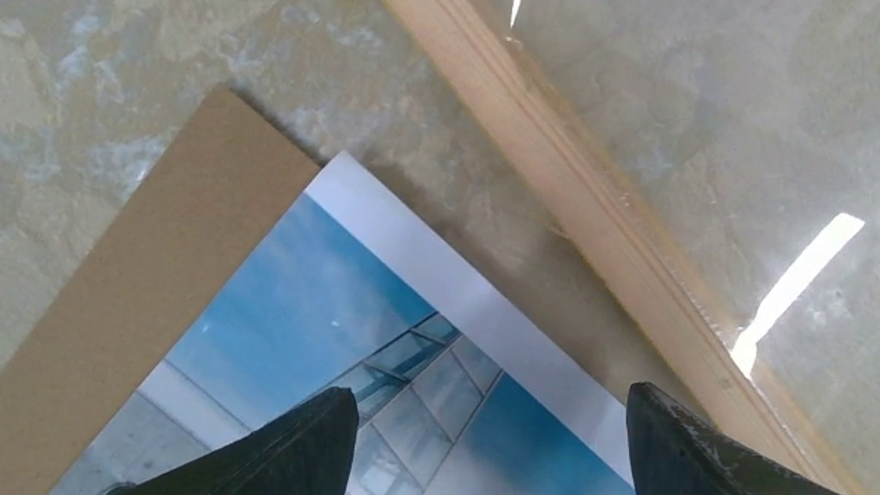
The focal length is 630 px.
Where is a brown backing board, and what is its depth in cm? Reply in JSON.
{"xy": [229, 177], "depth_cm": 16.4}
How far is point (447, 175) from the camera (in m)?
0.164
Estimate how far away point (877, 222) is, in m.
0.161
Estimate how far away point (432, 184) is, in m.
0.165
